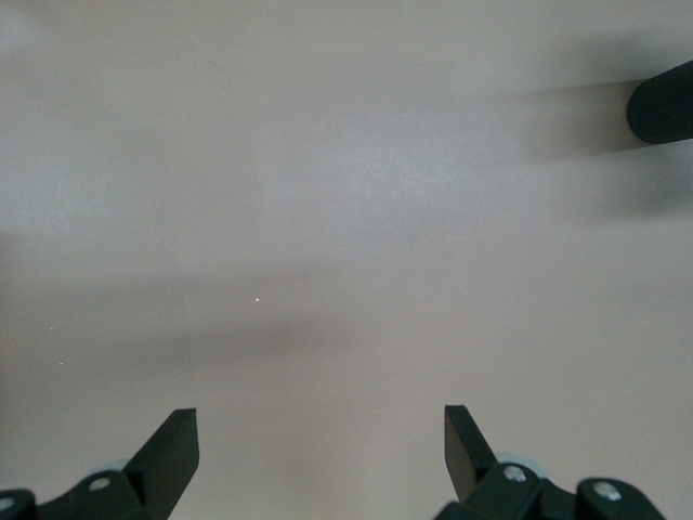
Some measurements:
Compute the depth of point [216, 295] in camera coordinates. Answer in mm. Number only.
623

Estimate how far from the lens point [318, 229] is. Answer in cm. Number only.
61.4

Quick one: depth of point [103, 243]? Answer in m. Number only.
0.610

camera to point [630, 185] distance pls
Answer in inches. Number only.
24.2

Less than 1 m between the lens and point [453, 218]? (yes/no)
Yes

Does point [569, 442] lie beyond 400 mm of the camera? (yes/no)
Yes

